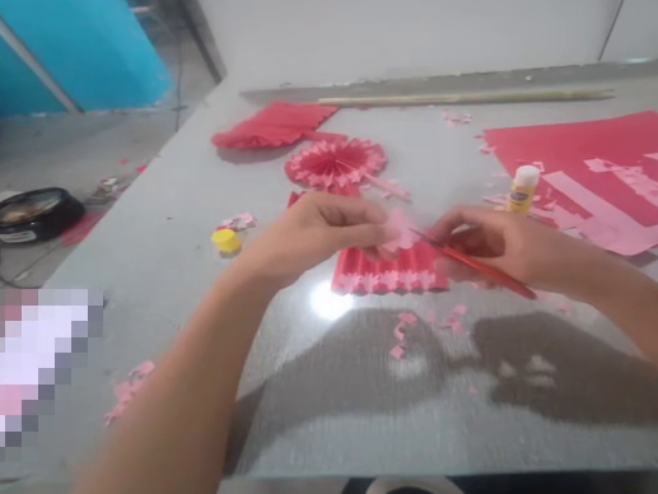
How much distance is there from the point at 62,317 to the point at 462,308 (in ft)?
1.260

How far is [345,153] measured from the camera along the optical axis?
0.605 metres

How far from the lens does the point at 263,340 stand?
0.406 meters

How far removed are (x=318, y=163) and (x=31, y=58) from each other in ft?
11.149

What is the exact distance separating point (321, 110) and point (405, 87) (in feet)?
0.690

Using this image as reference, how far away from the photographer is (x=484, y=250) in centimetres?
31.8

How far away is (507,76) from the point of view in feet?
2.556

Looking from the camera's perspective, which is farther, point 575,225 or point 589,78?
point 589,78

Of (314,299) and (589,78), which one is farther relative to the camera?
(589,78)

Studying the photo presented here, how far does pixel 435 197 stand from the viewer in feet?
1.689

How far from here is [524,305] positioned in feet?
1.238

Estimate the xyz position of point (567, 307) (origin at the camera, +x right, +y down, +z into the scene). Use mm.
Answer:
(221, 75, 369)

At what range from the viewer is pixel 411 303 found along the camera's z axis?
399mm

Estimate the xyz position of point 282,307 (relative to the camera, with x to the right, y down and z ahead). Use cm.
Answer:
(-4.4, 7.8, 42.9)

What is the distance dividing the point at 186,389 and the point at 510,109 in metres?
0.713

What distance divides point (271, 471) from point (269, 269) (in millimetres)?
191

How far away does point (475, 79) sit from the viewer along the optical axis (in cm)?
78.3

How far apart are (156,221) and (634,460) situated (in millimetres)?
579

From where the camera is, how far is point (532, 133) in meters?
0.591

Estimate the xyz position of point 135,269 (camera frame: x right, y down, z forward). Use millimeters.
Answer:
(-223, 31, 515)
